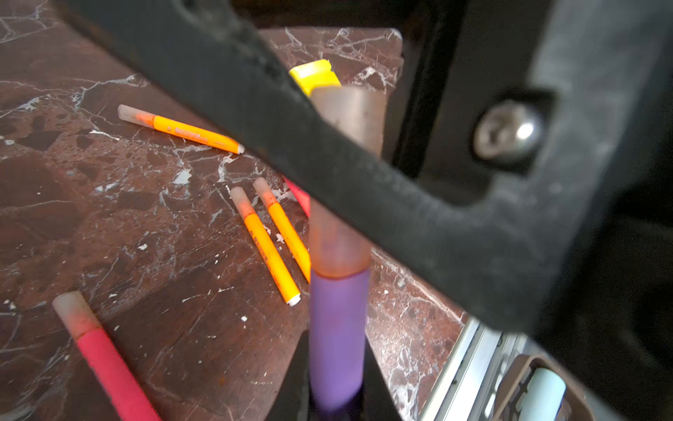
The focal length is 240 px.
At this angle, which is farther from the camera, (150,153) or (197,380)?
(150,153)

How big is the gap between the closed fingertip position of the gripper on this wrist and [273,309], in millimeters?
160

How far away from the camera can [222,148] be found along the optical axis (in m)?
0.29

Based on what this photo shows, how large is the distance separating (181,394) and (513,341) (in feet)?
1.22

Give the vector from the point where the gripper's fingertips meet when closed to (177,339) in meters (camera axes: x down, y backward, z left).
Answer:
(0.054, -0.109, 0.135)

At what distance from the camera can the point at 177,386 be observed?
19.1 centimetres

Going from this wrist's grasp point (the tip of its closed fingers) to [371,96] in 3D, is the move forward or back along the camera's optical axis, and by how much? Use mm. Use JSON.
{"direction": "back", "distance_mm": 43}

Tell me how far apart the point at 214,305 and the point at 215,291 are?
1.1cm

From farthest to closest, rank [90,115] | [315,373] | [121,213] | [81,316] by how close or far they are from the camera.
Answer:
[90,115], [121,213], [81,316], [315,373]

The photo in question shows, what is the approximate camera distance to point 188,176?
266 mm

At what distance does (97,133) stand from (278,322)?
27.1 centimetres

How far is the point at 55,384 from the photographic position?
0.17 m

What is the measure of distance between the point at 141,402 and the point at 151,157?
0.22 metres

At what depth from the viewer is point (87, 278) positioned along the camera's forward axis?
0.20 metres

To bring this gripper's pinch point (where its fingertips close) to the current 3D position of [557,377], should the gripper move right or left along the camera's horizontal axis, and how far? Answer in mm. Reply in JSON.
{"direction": "right", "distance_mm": 249}

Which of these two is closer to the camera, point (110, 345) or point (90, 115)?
point (110, 345)

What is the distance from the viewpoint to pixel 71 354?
18.1 centimetres

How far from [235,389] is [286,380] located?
17.8 cm

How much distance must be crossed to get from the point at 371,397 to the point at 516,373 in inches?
11.92

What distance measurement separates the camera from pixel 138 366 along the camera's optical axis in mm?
189

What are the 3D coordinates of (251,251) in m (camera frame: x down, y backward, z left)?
(0.042, -0.253, 0.090)

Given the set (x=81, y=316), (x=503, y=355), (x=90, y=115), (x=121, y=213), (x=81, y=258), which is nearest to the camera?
(x=81, y=316)

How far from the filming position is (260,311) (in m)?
0.23

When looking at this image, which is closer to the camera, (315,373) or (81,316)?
(315,373)

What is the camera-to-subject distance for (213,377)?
0.20 meters

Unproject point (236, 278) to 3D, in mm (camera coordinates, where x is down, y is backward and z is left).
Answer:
(65, -237, 99)

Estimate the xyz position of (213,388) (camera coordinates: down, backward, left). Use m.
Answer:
(0.140, -0.197, 0.101)
